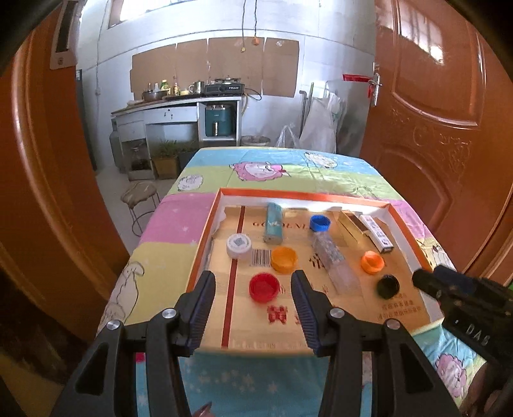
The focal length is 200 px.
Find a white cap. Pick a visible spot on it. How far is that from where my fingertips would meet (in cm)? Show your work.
Where the fingertips would meet: pixel (254, 275), depth ≈ 13.1 cm
White cap: pixel (239, 242), depth ≈ 22.5 cm
Ahead = object depth - fingertip depth = 22.5 - 13.1 = 9.4 cm
Right of the fingertips ≈ -1.7 cm
Down from the fingertips ≈ -1.4 cm
Distance = √(ahead² + right² + down²) = √(9.4² + (-1.7)² + (-1.4)²) = 9.7 cm
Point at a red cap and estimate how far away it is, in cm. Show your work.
Pixel: (264, 285)
Edge pixels: (249, 287), (279, 287)
Span in the image = 279 - 249 = 30 px
Real span ≈ 3.0 cm
Distance from the camera = focal length · real span / span in the image = 200 · 3.0 / 30 = 20.0 cm
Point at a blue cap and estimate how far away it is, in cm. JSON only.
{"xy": [319, 223], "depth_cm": 28.0}
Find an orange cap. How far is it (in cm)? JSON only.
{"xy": [371, 262], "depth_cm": 21.1}
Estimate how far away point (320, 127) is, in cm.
123.1
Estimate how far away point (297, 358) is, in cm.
14.4
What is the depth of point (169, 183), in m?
1.662
